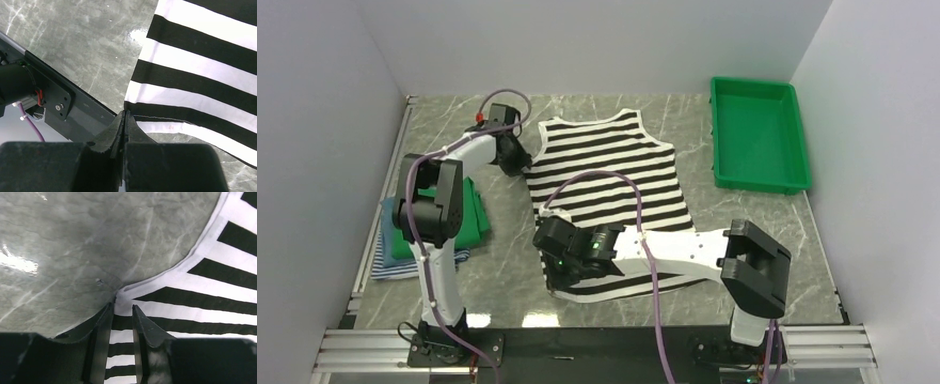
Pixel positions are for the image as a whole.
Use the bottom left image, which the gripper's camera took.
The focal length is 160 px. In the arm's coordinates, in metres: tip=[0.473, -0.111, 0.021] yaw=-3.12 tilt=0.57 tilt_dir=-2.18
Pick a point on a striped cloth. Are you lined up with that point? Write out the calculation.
Striped cloth: pixel (225, 272)
Spot straight below the gripper: (120, 305)
Gap right in the image ≈ 0.123 m
Gap up in the image ≈ 0.023 m
Image right, in the arm's axes = (cos(yaw), sin(yaw)) = (cos(-3.12), sin(-3.12)) = (-1.000, -0.022)
Image up, in the arm's axes = (-sin(yaw), cos(yaw)) = (0.022, -1.000)
Move = gap right * image right + gap up * image up = 0.123 * (-1.000, -0.022) + 0.023 * (0.022, -1.000) = (-0.122, -0.026) m
New position = tip + move = (0.473, -0.111) + (-0.122, -0.026) = (0.351, -0.137) m
Distance to move = sqrt((-0.122)^2 + (-0.026)^2) = 0.125 m
Lined up (within 0.02 m)? 0.125 >= 0.02, so no
